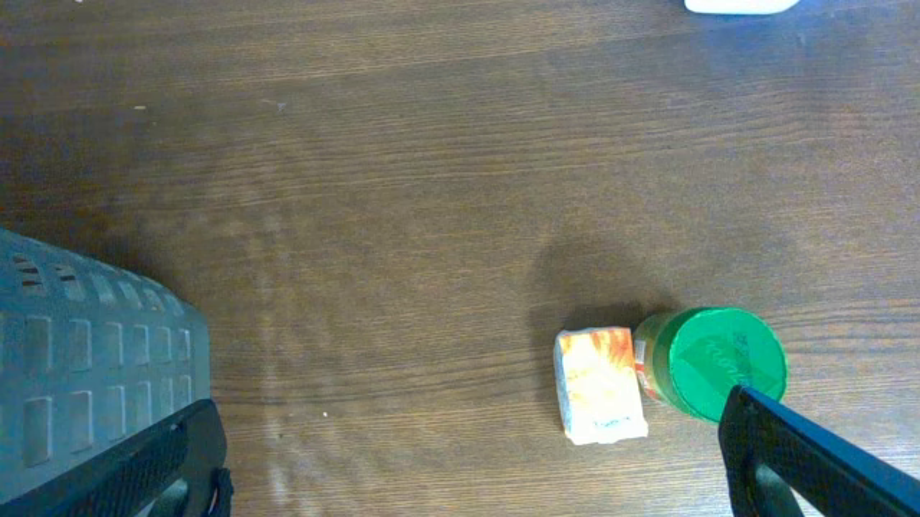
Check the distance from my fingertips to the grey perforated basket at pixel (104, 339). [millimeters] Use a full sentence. The grey perforated basket at pixel (104, 339) is located 235 mm from the end effector's fingertips.
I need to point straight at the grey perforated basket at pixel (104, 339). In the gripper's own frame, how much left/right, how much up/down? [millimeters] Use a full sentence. The alignment correction needed for the grey perforated basket at pixel (104, 339) in the gripper frame is 185 mm left and 71 mm down.
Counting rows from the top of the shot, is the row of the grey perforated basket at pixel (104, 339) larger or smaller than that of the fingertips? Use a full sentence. The row number is smaller for the grey perforated basket at pixel (104, 339).
